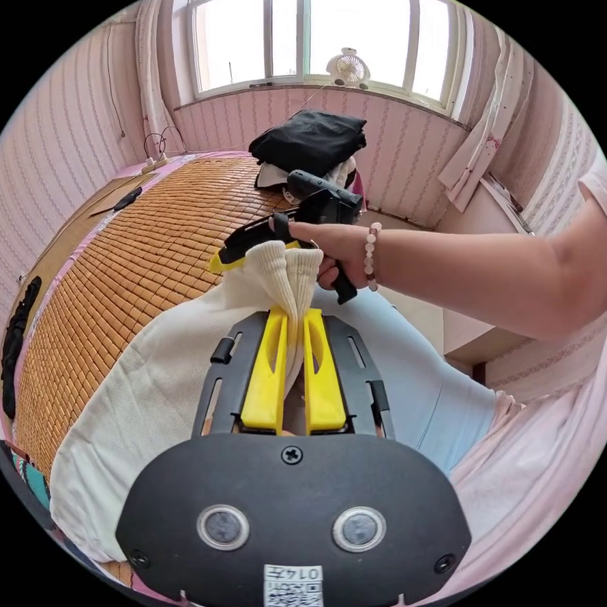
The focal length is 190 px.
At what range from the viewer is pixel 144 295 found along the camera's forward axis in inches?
15.57

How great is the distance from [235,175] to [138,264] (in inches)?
23.03

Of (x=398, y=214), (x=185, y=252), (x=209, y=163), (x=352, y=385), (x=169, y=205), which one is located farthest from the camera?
(x=398, y=214)

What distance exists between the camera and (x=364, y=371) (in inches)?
3.11

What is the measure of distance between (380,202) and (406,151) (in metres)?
0.524

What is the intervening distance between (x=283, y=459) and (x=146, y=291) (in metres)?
0.545

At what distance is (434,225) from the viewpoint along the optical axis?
4.765 feet

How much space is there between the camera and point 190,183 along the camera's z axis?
725mm

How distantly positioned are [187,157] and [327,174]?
1.177m

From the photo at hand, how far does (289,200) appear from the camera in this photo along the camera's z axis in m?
0.580

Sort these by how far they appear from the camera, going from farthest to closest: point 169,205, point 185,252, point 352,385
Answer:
point 169,205 > point 185,252 > point 352,385

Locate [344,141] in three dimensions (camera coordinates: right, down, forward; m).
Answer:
(0.141, -0.543, 0.503)

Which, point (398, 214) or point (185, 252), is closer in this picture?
point (185, 252)

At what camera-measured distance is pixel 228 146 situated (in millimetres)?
1380

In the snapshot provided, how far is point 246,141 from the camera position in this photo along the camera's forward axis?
1.319 metres

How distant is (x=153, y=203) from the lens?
25.78 inches

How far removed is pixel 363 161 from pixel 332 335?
1.679 m

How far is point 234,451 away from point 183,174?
1266 millimetres

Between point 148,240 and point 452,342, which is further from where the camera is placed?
point 452,342

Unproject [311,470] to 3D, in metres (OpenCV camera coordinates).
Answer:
(0.002, 0.046, 0.042)

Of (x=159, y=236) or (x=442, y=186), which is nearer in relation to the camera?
(x=159, y=236)

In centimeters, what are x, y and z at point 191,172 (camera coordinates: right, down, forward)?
(-61.2, -72.3, 80.8)

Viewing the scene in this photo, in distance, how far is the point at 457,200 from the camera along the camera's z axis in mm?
985
